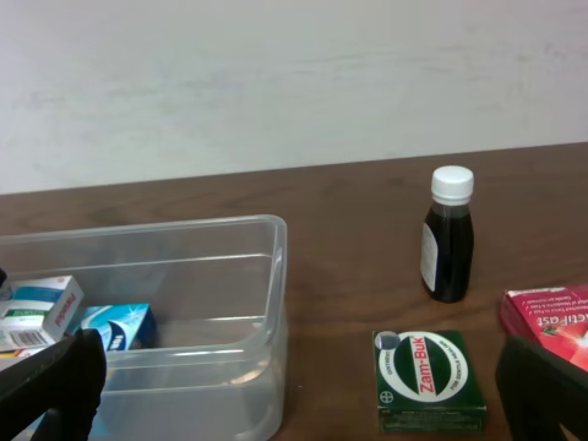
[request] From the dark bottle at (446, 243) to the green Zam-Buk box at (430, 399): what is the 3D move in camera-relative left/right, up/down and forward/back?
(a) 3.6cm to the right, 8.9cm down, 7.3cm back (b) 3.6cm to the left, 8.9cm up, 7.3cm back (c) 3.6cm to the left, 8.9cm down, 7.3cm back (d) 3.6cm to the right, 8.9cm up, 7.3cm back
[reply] c
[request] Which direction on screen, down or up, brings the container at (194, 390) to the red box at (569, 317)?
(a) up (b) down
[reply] a
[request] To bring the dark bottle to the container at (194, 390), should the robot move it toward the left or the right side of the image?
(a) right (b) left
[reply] b
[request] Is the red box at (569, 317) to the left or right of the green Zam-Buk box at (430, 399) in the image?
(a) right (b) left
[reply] a
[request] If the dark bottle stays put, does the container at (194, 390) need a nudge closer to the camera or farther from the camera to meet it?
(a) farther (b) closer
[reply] a
